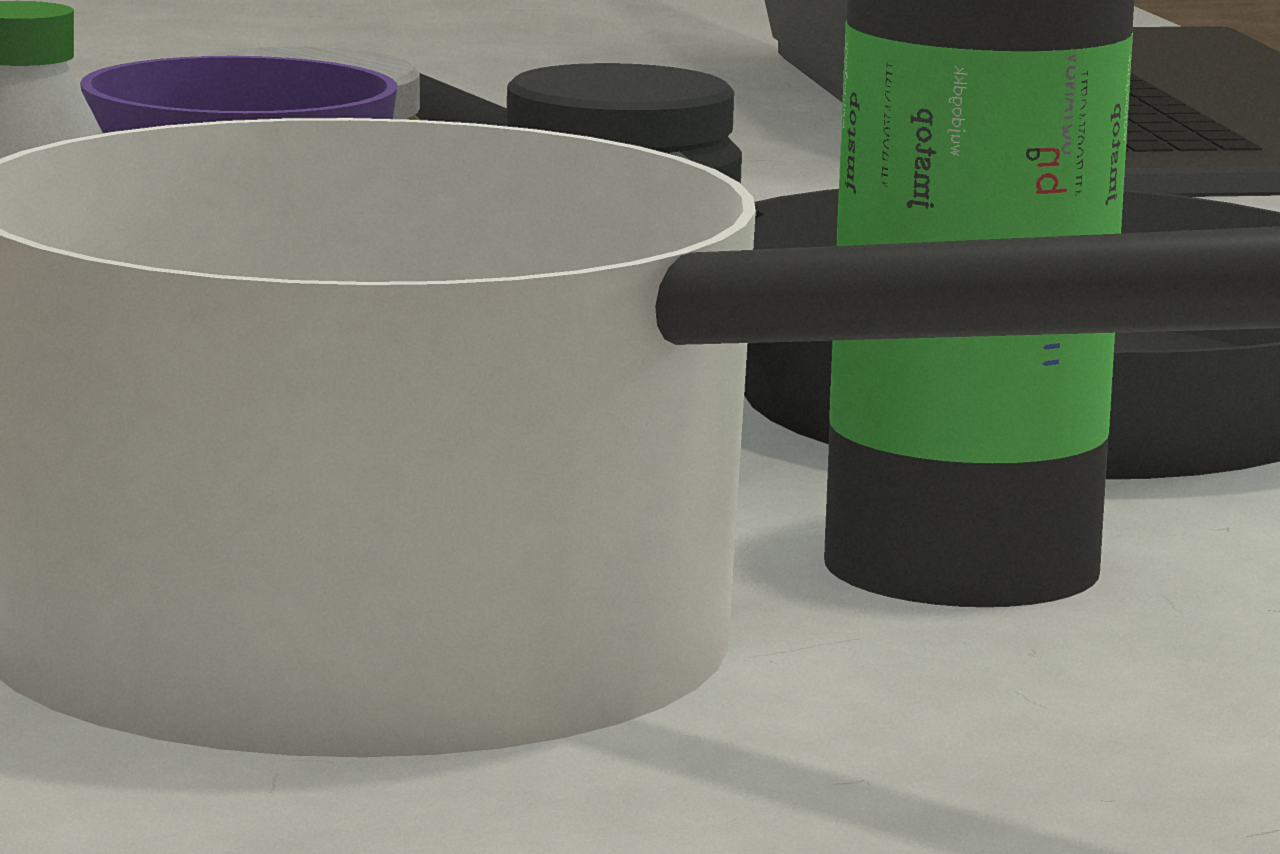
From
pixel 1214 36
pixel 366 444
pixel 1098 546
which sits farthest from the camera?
pixel 1214 36

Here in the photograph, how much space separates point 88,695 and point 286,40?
37.82 inches

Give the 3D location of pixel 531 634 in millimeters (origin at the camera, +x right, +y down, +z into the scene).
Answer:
(-26, 49, 963)

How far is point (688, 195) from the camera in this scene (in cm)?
107.0

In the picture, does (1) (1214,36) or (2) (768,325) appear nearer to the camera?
(2) (768,325)

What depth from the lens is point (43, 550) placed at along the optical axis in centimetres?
97.5

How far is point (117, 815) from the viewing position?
91.7 cm

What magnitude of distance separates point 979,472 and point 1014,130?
0.092 m

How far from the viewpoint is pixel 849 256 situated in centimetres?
93.4

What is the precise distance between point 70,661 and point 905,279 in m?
0.223

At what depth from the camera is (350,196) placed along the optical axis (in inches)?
44.08

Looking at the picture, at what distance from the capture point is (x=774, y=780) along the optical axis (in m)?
0.951

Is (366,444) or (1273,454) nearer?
(366,444)

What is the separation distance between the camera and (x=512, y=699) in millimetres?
965

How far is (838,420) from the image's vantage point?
1.099m

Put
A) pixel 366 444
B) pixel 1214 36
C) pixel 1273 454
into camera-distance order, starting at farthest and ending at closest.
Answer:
1. pixel 1214 36
2. pixel 1273 454
3. pixel 366 444

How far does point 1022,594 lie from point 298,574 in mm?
230

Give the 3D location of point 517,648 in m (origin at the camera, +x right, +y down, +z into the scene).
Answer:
(-0.029, 0.052, 0.962)

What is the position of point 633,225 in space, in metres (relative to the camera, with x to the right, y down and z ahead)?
(-0.002, -0.054, 1.092)

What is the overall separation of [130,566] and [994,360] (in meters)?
0.245

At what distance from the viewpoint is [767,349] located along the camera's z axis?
1.231 metres

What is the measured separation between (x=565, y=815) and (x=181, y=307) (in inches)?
5.74
